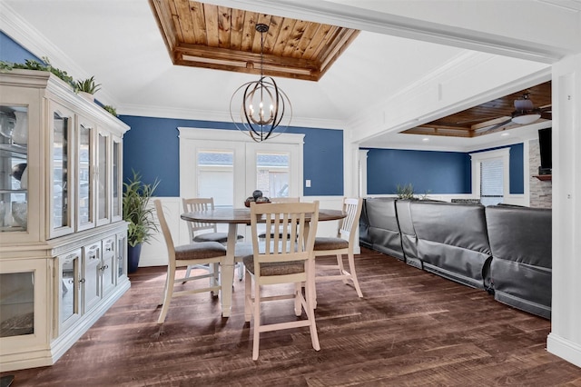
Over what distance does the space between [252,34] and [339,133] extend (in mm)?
2458

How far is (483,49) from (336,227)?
3585 millimetres

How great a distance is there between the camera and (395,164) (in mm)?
7324

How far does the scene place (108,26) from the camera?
265 cm

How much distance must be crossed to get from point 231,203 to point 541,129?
20.0 ft

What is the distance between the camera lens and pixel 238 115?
4629mm

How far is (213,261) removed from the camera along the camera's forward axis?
2520 mm

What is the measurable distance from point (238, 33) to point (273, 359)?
3.04 metres

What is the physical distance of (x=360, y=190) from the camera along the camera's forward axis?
22.7 ft

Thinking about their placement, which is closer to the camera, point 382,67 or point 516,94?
point 382,67

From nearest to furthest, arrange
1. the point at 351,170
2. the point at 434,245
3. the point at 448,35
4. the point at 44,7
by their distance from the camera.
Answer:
the point at 448,35
the point at 44,7
the point at 434,245
the point at 351,170

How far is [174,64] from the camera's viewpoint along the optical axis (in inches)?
136

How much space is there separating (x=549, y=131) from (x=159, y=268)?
735cm

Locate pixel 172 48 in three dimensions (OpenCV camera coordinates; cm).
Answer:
(-132, -163, 328)

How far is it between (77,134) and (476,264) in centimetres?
394

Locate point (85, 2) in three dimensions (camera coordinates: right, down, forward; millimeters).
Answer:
(-1637, -1528, 2338)

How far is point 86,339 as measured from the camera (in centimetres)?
218

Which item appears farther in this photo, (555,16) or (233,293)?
(233,293)

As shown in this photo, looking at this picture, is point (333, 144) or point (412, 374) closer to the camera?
point (412, 374)

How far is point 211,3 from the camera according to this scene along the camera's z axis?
1329 millimetres

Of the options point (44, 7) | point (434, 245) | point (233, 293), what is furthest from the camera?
point (434, 245)

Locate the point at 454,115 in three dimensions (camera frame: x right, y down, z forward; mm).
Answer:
(2978, -1411, 5312)

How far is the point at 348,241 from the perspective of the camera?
2994 millimetres
